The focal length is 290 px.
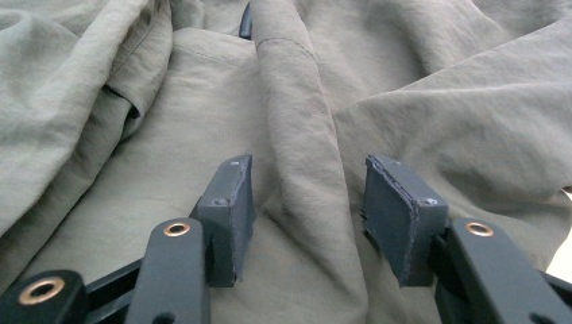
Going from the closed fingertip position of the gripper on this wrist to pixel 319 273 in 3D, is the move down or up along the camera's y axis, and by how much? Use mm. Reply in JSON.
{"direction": "down", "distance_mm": 22}

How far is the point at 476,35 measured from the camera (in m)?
0.128

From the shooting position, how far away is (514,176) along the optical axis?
0.079m

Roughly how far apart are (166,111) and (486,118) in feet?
0.379

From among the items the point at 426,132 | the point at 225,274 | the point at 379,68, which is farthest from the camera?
the point at 379,68

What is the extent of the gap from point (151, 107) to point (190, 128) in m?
0.023

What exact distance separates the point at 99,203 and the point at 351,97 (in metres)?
0.103

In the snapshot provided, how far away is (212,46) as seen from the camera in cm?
14.4

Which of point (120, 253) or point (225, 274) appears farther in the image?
point (120, 253)

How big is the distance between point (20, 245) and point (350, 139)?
115mm

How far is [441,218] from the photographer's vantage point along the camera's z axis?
0.063 meters

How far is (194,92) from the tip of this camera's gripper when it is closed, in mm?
65

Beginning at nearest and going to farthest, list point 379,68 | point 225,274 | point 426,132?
1. point 225,274
2. point 426,132
3. point 379,68

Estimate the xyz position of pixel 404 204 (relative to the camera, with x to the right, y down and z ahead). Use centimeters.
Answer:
(2.7, 0.9, 6.6)

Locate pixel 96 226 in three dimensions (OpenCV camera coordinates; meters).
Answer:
(-0.065, 0.022, 0.100)

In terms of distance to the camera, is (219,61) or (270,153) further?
(219,61)

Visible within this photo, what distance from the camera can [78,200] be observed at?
0.104 m

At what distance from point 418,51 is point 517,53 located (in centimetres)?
3.7

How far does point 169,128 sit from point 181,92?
2.0cm

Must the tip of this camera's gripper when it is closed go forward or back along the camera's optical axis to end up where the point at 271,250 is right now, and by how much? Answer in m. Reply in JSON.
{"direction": "back", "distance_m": 0.026}

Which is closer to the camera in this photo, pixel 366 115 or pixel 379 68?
pixel 366 115

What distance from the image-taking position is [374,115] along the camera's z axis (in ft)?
0.309

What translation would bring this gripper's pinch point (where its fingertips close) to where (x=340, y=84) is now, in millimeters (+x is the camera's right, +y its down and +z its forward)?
(15, -42, 13)

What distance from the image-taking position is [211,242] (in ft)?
0.214

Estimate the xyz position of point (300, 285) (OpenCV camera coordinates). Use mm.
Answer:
(4, 34, 81)

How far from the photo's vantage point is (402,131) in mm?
92

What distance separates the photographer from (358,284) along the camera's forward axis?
7.8cm
